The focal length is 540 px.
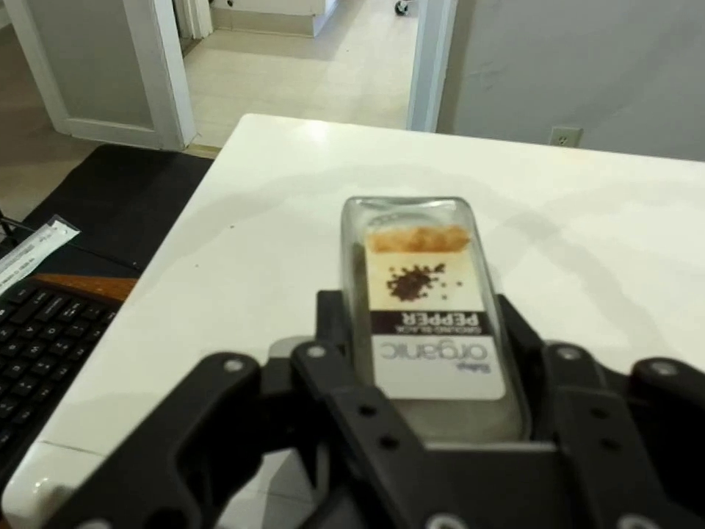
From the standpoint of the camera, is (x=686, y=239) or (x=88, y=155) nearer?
(x=686, y=239)

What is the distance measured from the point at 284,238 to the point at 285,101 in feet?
7.585

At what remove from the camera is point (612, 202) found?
10.18 inches

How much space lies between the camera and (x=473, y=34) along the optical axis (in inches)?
65.51

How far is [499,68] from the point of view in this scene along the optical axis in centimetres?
171.8

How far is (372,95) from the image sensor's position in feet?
8.153

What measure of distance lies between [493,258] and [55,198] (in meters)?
1.910

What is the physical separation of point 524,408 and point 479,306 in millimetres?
27

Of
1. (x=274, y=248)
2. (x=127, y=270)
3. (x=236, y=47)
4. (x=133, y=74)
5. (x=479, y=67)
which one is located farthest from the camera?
(x=236, y=47)

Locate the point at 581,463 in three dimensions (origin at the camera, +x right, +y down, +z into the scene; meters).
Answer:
(0.035, 0.030, 0.084)

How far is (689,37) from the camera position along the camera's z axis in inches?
60.93

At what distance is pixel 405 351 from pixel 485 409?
0.074ft

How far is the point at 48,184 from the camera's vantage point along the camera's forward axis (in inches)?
72.93

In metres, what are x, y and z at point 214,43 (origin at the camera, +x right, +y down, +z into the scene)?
(-0.738, -1.182, 2.839)

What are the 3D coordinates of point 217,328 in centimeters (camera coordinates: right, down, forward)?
(-5.0, 2.3, 19.5)

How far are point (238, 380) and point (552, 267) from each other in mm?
157

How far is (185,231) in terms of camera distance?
0.232m

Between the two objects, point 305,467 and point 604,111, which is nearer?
point 305,467

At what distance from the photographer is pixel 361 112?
93.47 inches

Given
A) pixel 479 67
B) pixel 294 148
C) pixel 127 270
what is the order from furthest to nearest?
pixel 479 67
pixel 127 270
pixel 294 148

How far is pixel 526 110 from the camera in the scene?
1.795 m

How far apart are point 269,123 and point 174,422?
23.0cm

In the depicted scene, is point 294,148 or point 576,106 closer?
point 294,148
